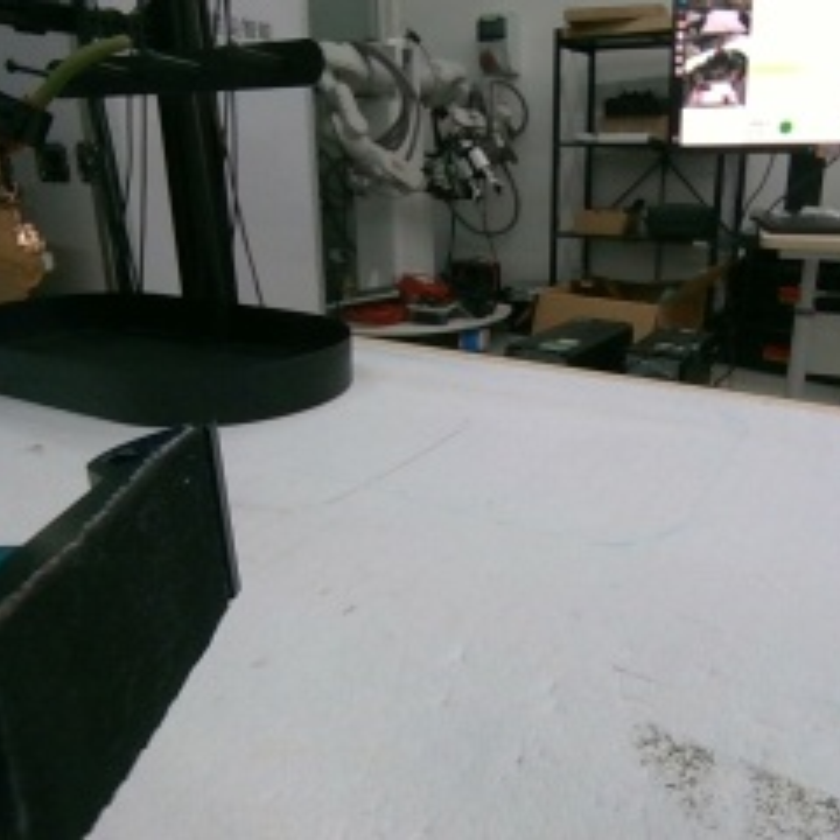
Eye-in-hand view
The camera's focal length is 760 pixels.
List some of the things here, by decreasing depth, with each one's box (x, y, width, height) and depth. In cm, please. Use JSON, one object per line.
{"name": "cardboard box", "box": [574, 210, 56, 28], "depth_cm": 315.9}
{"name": "white desk", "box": [350, 304, 161, 50], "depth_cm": 307.2}
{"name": "cardboard box", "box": [598, 116, 70, 24], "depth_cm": 293.0}
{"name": "cardboard box", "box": [532, 262, 196, 78], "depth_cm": 254.2}

